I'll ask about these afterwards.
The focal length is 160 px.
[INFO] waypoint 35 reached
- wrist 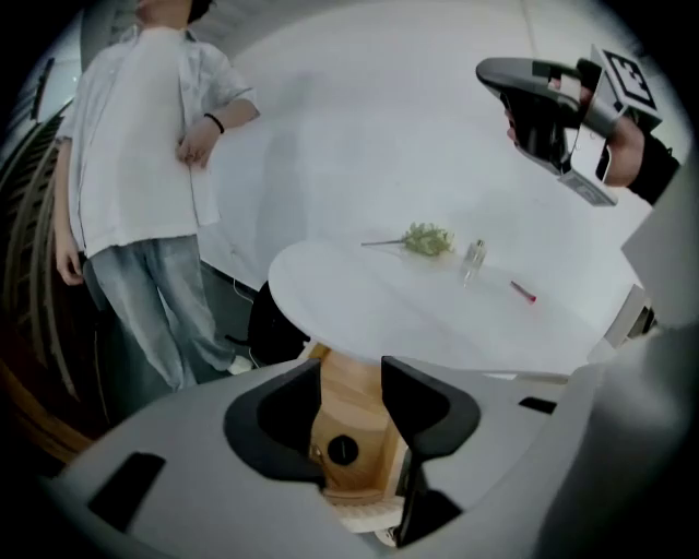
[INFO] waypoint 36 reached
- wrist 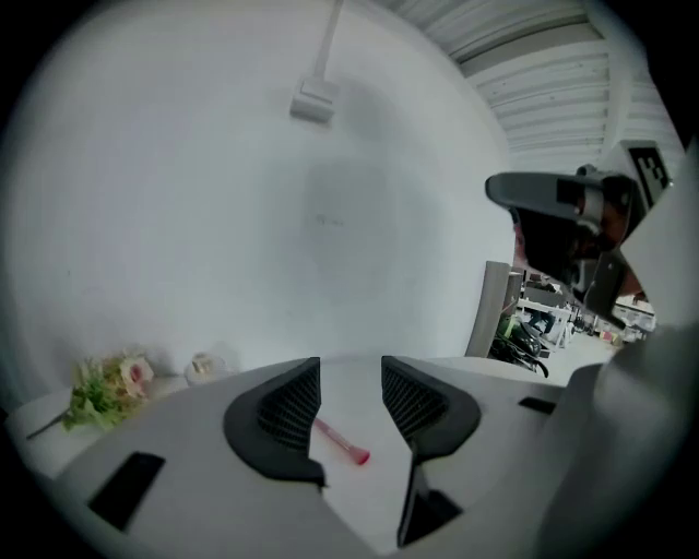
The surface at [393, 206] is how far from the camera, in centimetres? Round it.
Around 38 cm.

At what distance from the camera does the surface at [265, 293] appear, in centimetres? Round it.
Around 28 cm.

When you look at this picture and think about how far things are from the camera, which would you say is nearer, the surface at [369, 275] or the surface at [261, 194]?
The surface at [261, 194].

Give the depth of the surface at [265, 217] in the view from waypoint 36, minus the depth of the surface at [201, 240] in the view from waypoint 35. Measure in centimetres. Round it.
-127 cm.

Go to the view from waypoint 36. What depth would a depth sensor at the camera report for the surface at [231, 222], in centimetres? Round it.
Around 23 cm.

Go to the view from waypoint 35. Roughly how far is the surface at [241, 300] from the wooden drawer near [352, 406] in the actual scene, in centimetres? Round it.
Around 149 cm.

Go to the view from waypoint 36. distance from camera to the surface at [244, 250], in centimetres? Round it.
Around 25 cm.

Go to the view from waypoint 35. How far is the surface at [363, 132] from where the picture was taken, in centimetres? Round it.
Around 56 cm.

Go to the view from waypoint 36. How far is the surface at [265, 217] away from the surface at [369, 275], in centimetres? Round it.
Around 25 cm.

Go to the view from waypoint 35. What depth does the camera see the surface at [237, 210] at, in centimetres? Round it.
Around 105 cm.

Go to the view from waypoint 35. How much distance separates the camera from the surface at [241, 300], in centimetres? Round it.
Around 139 cm.

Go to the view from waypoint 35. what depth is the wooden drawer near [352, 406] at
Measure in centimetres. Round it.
Around 31 cm.

